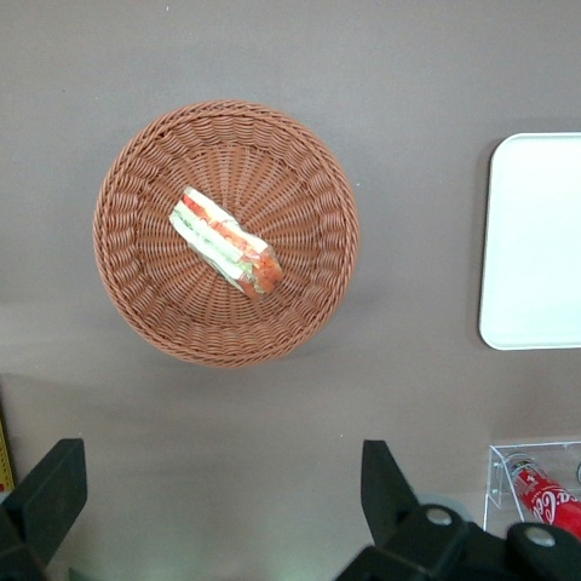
how far forward along the gripper's pointing direction is the basket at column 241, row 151 relative to the finger tips
In inches, please. Round it. Tell me briefly. Answer: 16 inches more.
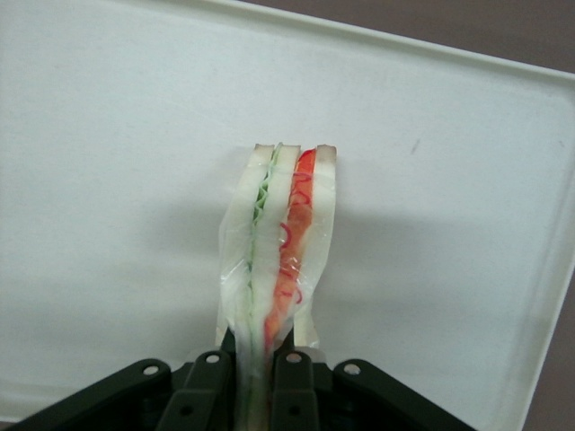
how far forward along the gripper's pointing direction is the tray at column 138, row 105 relative to the finger tips
In inches, please. Round it. Tell me briefly. Answer: 2 inches more.
